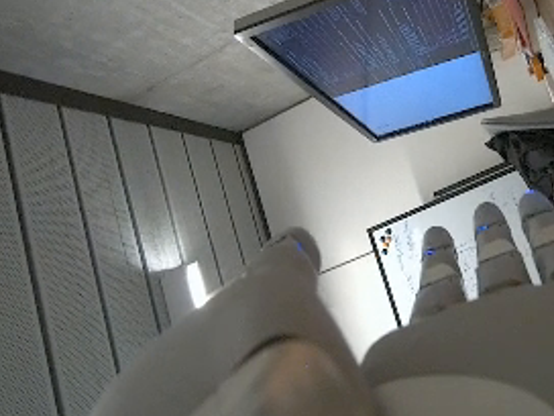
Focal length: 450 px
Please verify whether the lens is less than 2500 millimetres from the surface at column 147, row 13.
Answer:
Yes
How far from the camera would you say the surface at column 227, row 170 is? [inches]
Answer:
Its depth is about 106.3 inches.
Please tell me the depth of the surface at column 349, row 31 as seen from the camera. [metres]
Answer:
Roughly 0.748 metres.
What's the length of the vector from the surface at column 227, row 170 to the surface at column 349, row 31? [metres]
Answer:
approx 1.987 metres
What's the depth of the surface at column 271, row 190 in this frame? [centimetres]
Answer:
About 281.3 centimetres.
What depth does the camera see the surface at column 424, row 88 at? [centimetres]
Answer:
Somewhere near 96.9 centimetres.
